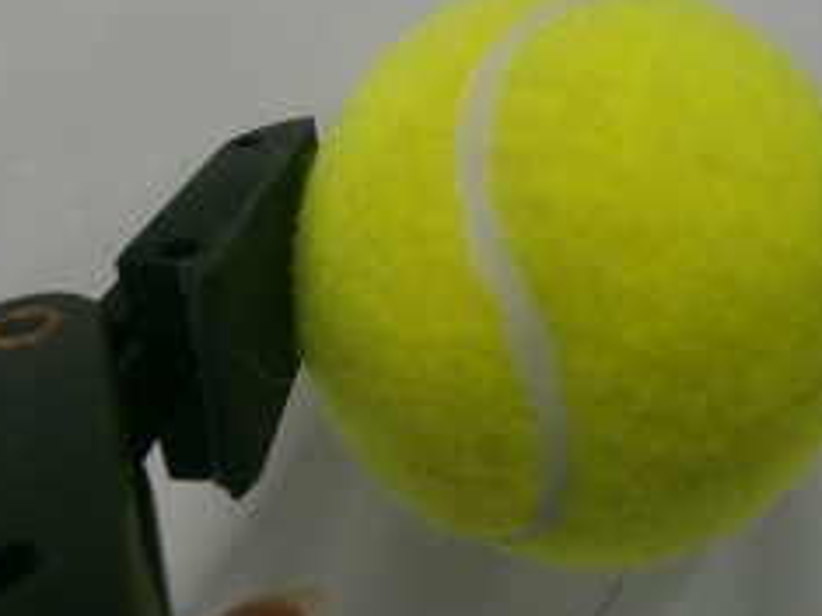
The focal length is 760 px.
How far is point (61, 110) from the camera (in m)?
0.123
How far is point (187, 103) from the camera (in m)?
0.126
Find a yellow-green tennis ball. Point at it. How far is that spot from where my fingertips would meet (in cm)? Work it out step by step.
Where the fingertips would meet: at (558, 205), depth ≈ 10.8 cm
Yellow-green tennis ball: at (589, 271), depth ≈ 7.1 cm
Ahead = object depth - fingertip depth = 7.1 - 10.8 = -3.7 cm
Right of the fingertips ≈ 0.1 cm
Down from the fingertips ≈ 0.8 cm
Total distance = sqrt(ahead^2 + right^2 + down^2) = sqrt((-3.7)^2 + 0.1^2 + 0.8^2) = 3.8 cm
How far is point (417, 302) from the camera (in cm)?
7.5
